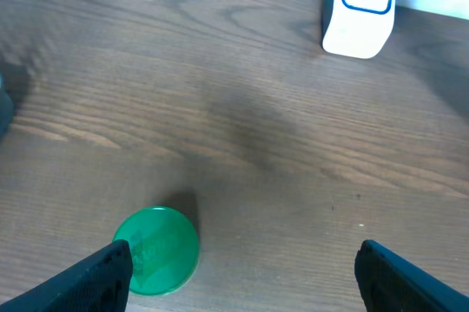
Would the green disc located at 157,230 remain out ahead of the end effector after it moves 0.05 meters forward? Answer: yes
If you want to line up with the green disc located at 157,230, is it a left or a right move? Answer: left
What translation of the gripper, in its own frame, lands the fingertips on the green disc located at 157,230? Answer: 0.063 meters left / 0.072 meters down / 0.095 meters forward
